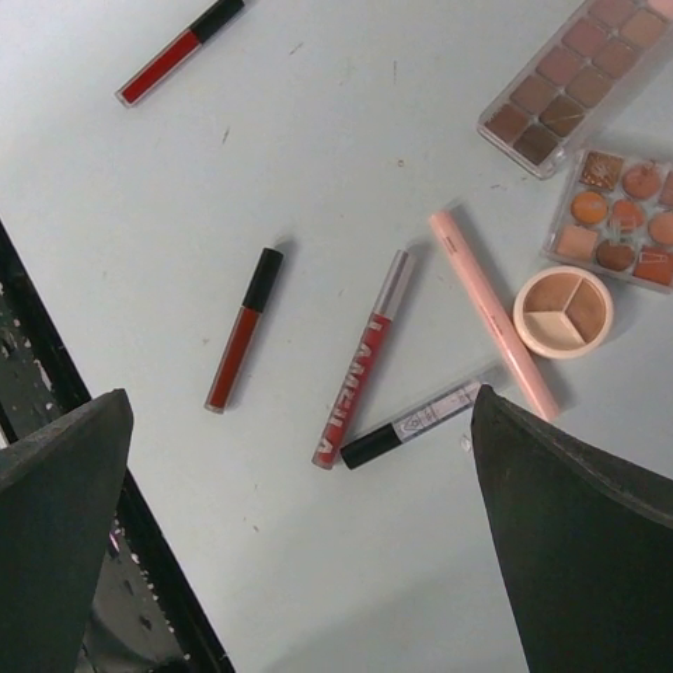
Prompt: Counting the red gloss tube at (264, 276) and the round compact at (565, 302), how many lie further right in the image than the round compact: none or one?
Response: none

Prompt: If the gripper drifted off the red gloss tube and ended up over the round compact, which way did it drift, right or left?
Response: right

